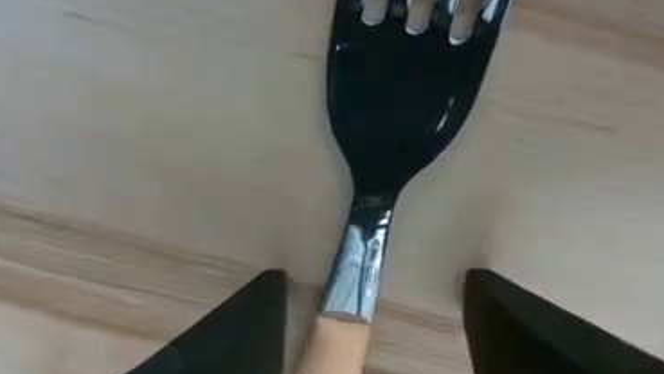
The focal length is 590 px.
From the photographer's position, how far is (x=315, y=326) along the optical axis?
0.09 metres

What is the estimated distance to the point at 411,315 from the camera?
0.09 metres

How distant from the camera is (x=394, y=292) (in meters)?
0.09

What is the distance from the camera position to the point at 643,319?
95 millimetres

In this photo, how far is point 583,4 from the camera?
0.07 m

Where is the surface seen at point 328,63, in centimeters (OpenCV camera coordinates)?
(0.0, -1.6, 7.5)

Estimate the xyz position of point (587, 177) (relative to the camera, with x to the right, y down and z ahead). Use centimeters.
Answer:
(3.6, -0.1, 8.1)

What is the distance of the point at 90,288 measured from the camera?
9.3cm

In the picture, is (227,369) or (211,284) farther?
(211,284)

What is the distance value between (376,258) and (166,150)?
0.03 meters

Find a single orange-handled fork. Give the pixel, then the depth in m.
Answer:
[373, 166], 0.082 m

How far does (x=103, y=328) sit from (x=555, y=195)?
0.245ft

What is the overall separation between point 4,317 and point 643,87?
0.10 m

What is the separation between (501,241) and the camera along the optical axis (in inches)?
3.41

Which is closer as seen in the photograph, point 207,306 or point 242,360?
point 242,360

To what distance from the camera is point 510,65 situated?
73 millimetres
